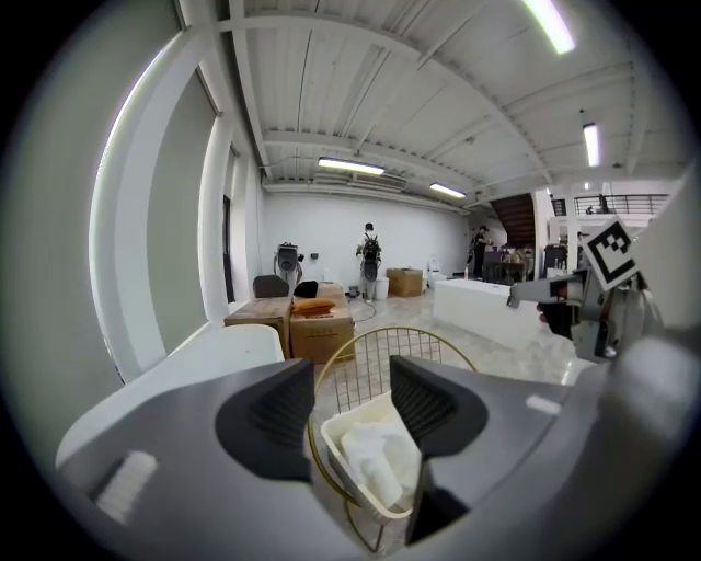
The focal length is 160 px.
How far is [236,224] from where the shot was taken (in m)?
1.867

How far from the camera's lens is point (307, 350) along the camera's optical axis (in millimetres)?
1309

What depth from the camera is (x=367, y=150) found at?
2.193 m

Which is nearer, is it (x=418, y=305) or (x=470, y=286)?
(x=470, y=286)

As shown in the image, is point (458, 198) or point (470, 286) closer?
point (470, 286)

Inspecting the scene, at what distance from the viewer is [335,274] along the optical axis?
3745 millimetres

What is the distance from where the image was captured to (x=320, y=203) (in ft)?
11.568

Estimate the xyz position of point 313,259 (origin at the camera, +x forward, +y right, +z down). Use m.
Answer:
(3.621, -0.880, -0.422)

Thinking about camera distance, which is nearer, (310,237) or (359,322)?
(359,322)

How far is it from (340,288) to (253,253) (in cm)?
159.7

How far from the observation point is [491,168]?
2.358m

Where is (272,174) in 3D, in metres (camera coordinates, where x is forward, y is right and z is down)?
(2.830, -1.647, -2.108)

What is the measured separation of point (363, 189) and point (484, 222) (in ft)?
14.690

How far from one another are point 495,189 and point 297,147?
15.443 ft

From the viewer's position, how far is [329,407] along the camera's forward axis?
2.964 feet

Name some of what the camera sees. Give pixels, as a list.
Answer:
- towels [378,455]

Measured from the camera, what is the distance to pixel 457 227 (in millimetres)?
4890

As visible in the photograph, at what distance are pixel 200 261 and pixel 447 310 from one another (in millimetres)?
2951
